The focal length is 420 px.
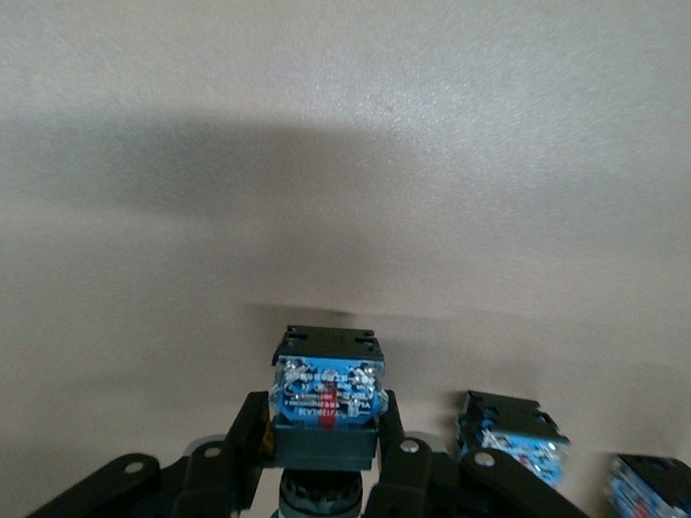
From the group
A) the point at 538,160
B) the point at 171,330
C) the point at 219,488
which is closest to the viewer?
the point at 219,488

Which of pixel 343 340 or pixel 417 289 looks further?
pixel 417 289

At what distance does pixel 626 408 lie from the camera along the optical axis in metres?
0.183

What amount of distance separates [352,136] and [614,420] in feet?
0.553

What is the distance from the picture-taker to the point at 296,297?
0.169m

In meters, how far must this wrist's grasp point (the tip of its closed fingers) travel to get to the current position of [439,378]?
0.053

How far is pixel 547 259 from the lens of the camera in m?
0.164

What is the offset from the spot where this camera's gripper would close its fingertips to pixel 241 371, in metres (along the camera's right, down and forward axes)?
(-0.035, -0.012, 0.015)

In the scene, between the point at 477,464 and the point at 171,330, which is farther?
the point at 171,330

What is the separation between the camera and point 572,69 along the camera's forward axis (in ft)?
0.475

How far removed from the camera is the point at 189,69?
146mm

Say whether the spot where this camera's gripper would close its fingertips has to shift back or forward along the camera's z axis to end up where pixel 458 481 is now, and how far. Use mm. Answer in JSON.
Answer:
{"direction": "back", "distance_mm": 56}

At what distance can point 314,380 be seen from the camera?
13.2 cm

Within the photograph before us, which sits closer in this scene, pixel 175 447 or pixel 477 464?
pixel 477 464

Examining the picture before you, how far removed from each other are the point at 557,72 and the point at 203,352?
0.569 feet

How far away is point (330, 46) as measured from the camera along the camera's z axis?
143mm

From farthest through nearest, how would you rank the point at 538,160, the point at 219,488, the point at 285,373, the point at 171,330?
the point at 171,330
the point at 538,160
the point at 285,373
the point at 219,488

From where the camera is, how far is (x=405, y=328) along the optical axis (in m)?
0.173

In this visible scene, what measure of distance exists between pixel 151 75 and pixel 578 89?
15.1 cm

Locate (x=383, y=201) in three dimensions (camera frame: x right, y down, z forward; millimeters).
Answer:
(13, -22, 158)

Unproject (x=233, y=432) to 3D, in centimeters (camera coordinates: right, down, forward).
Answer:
(-3.5, 5.3, 12.8)

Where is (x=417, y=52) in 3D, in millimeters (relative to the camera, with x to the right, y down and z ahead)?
(24, -72, 144)

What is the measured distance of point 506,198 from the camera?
0.158m

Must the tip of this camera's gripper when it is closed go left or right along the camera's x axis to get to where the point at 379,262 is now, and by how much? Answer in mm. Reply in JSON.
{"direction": "right", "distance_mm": 23}

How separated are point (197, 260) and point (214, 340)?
0.115ft

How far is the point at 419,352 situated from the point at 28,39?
18.4cm

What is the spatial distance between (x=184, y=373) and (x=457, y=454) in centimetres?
12.5
